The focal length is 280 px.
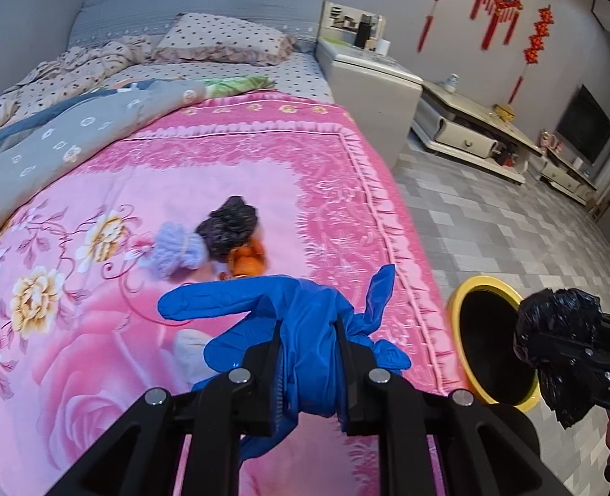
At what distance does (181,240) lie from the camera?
291 millimetres

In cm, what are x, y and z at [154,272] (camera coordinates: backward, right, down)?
(-30.6, -18.7, 3.0)

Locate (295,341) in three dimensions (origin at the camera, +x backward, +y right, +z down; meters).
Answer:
(-0.102, -0.004, 0.036)

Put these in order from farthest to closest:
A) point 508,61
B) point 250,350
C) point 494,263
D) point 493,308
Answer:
point 508,61 → point 494,263 → point 493,308 → point 250,350

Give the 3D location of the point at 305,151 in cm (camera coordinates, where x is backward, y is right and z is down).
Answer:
(-52.0, 0.0, -19.0)

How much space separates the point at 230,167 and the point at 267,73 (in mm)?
922

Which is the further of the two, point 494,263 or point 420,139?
point 420,139

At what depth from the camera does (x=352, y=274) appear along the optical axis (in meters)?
0.34

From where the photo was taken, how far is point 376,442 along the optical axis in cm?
19.9

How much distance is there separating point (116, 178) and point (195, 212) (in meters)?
0.20

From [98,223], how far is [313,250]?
1.095 ft

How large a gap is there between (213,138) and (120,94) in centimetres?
42.1

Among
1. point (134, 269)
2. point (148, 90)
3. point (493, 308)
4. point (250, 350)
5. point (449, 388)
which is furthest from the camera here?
point (148, 90)

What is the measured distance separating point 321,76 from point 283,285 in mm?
1280

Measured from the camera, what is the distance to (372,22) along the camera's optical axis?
1443 millimetres

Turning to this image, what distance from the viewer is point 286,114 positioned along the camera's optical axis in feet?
2.07

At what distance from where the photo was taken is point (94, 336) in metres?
0.23

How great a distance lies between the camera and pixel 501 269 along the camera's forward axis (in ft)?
3.91

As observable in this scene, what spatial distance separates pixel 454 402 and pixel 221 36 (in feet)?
5.68

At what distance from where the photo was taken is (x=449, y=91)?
189.5cm

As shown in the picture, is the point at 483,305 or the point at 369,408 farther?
the point at 483,305

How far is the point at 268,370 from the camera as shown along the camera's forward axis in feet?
0.27

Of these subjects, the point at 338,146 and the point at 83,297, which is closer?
the point at 83,297
